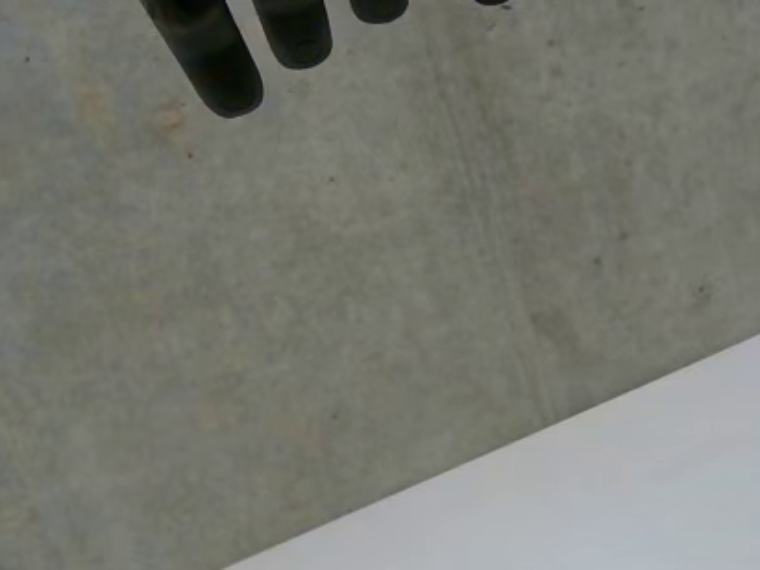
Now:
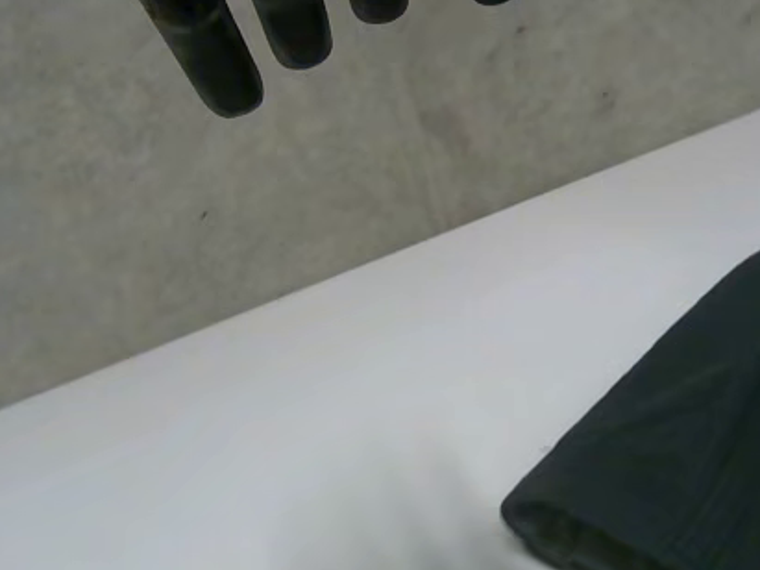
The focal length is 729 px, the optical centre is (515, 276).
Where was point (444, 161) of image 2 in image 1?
[553, 358]
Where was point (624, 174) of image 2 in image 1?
[723, 366]
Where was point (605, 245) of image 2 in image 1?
[721, 452]
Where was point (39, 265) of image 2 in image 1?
[186, 467]
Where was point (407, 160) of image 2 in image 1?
[519, 358]
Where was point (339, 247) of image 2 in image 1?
[454, 441]
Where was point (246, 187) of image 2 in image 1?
[374, 389]
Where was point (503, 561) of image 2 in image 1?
out of view
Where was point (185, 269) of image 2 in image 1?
[315, 466]
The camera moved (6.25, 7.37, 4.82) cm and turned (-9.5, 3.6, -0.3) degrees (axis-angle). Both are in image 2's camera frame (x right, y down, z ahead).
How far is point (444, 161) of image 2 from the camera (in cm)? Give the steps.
Match in image 1: (553, 358)
Lens distortion: small
Corrected for the turn = (553, 358) rotated by (9.5, -3.6, 0.3) degrees = (507, 237)
Shift in y = 237 − 161 = 76 px
Pixels from centre = 237 − 276 = -39 px
Depth = (focal length × move down − pixels from centre × move ahead) ÷ shift = (729 × 7.37 − (-39) × 4.82) ÷ 76 = (5372.73 − (-187.98)) ÷ 76 = 5560.71 ÷ 76 = 73.2 cm
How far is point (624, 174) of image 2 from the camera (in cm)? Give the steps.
Match in image 1: (723, 366)
Lens distortion: small
Corrected for the turn = (723, 366) rotated by (9.5, -3.6, 0.3) degrees = (673, 245)
Shift in y = 245 − 174 = 71 px
Pixels from centre = 245 − 276 = -31 px
Depth = (focal length × move down − pixels from centre × move ahead) ÷ shift = (729 × 7.37 − (-31) × 4.82) ÷ 71 = (5372.73 − (-149.42)) ÷ 71 = 5522.15 ÷ 71 = 77.8 cm
